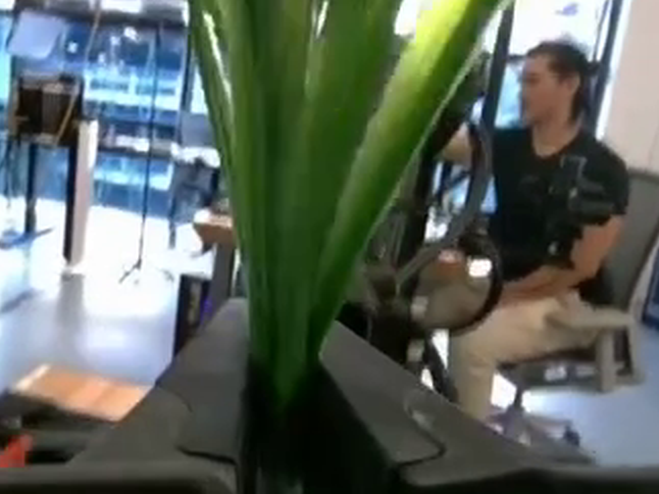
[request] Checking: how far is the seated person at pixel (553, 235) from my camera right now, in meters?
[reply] The camera is 1.945 meters from the seated person at pixel (553, 235).
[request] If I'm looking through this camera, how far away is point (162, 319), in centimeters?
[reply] The depth is 332.4 centimeters.
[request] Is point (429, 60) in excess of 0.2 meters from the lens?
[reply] No.
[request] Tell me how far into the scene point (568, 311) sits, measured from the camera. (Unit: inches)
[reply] I'd estimate 82.6 inches.
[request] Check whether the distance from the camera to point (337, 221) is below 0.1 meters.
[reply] Yes.
